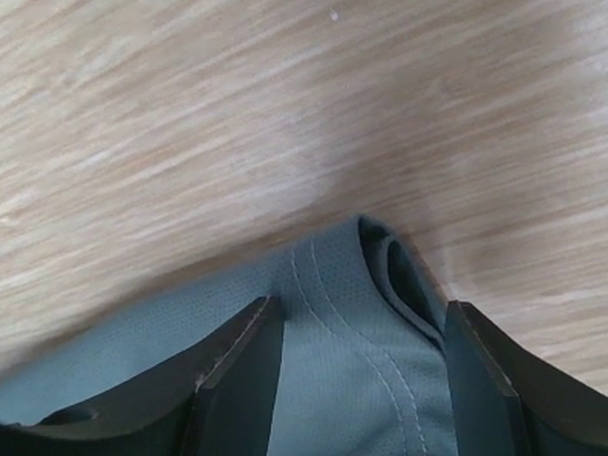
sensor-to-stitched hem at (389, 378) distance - 167 millimeters.
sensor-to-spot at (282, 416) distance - 190 millimeters.
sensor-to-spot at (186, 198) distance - 171 millimeters.
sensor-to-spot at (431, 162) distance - 142 millimeters.
